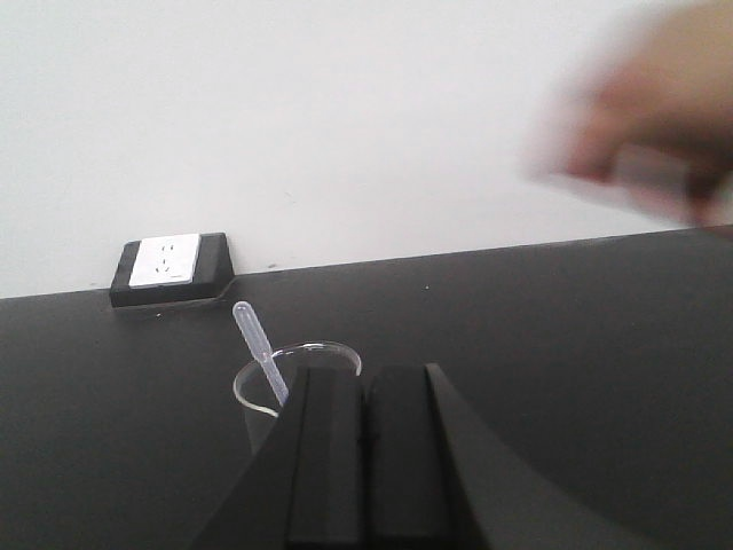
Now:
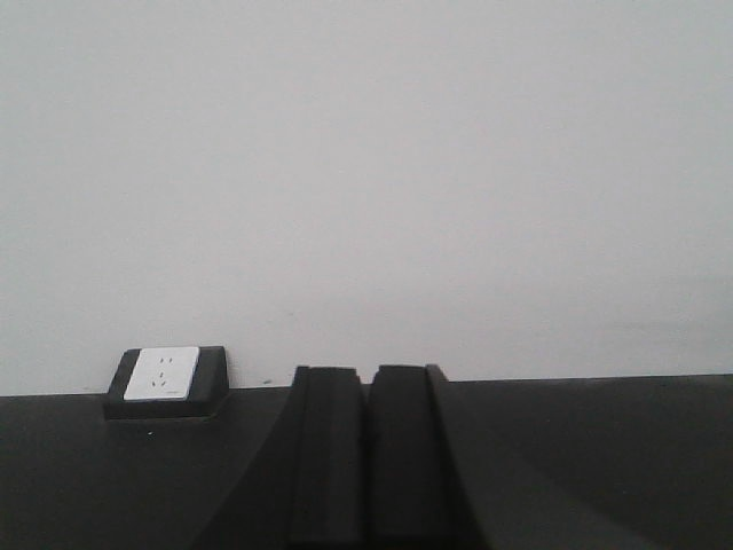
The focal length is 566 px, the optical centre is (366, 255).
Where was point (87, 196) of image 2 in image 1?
[67, 84]
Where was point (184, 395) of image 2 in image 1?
[190, 278]
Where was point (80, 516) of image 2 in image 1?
[94, 381]
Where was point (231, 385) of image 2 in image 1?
[236, 270]
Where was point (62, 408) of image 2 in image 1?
[71, 302]
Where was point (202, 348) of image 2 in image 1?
[202, 236]
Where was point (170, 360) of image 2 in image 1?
[171, 247]
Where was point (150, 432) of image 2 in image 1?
[158, 313]
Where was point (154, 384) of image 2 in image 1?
[158, 270]
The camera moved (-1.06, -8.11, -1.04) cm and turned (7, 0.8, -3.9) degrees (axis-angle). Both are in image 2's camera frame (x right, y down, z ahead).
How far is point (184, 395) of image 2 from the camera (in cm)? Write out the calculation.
Same point in image 1: (190, 278)
Lens distortion: small
Without the rotation = (190, 278) rotated by (-7, -0.8, 3.9) degrees = (176, 336)
Shift in y = 336 - 395 = -59 px
Pixels from centre = 336 - 255 = 81 px
Depth = (focal length * move down - pixels from centre * move ahead) / shift = (566 * (-8.11) - 81 * (-1.04)) / (-59) = (-4590.26 - (-84.24)) / (-59) = -4506.02 / (-59) = 76.4 cm
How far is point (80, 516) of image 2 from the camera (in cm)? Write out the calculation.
Same point in image 1: (94, 381)
Lens distortion: small
Without the rotation = (94, 381) rotated by (-7, -0.8, 3.9) degrees = (64, 437)
Shift in y = 437 - 516 = -79 px
Pixels from centre = 437 - 255 = 182 px
Depth = (focal length * move down - pixels from centre * move ahead) / shift = (566 * (-8.11) - 182 * (-1.04)) / (-79) = (-4590.26 - (-189.28)) / (-79) = -4400.98 / (-79) = 55.7 cm
